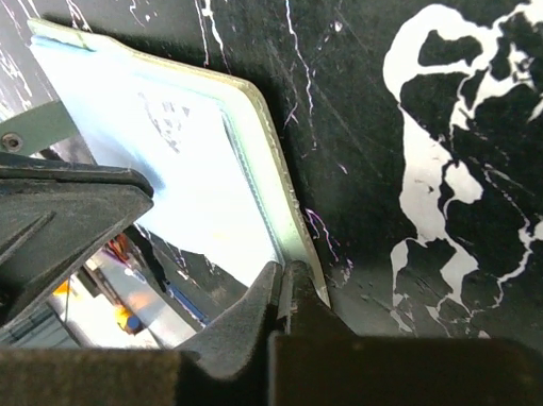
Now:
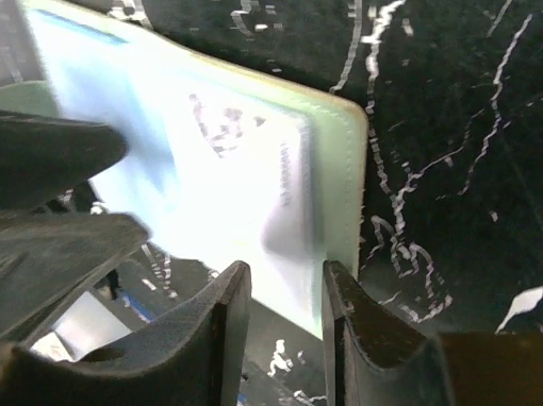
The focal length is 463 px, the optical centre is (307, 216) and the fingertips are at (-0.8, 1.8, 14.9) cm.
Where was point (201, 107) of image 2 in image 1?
[148, 104]
